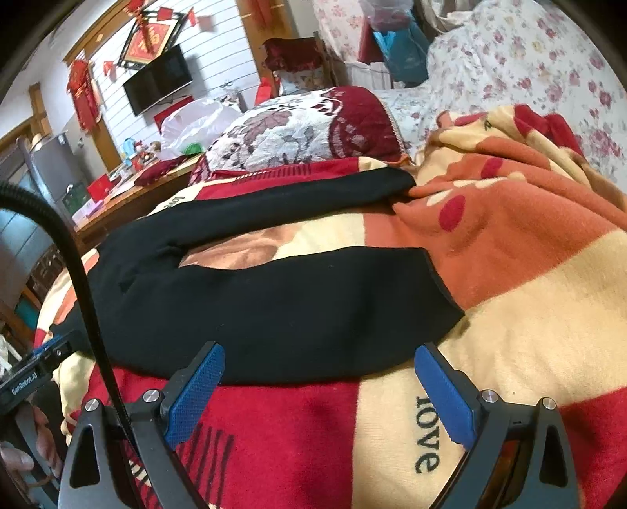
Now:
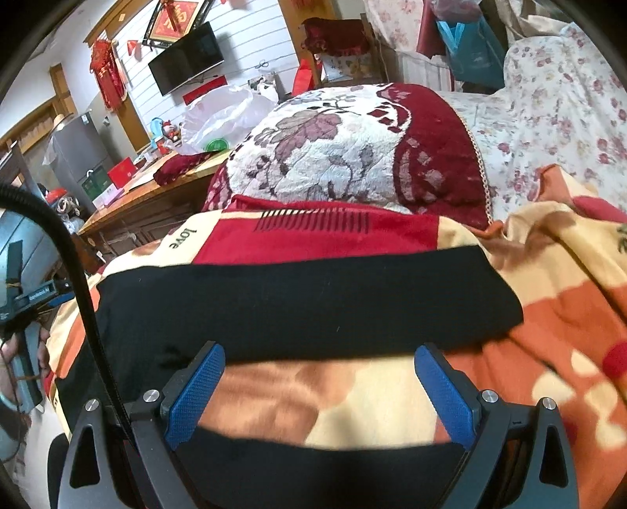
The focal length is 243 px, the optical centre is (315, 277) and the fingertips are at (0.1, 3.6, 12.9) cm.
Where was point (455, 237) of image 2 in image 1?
[370, 165]
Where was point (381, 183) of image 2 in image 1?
[320, 149]
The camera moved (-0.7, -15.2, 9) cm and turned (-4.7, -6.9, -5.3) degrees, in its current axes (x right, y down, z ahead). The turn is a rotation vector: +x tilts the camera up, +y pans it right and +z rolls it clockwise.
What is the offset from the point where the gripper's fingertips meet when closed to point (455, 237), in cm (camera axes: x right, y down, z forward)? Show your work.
Same point in image 1: (370, 165)
Lens distortion: too large to triangulate
Estimated depth ≈ 23.4 cm
Right of the camera ≈ 15.6 cm
Down from the camera ≈ -4.5 cm
Offset = (right, down, depth) - fingertips = (15.6, -4.5, 23.4) - (0.1, 3.6, 12.9) = (15.5, -8.1, 10.5) cm
If I closed now, would that point be between the fingertips? no
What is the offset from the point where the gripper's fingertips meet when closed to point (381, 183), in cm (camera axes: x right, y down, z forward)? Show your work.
Same point in image 1: (320, 149)
Lens distortion: too large to triangulate
Estimated depth ≈ 31.5 cm
Right of the camera ≈ 9.4 cm
Down from the camera ≈ -13.4 cm
Offset = (right, down, depth) - fingertips = (9.4, -13.4, 31.5) - (0.1, 3.6, 12.9) = (9.3, -17.0, 18.6) cm
If I closed now, would that point be between the fingertips? no
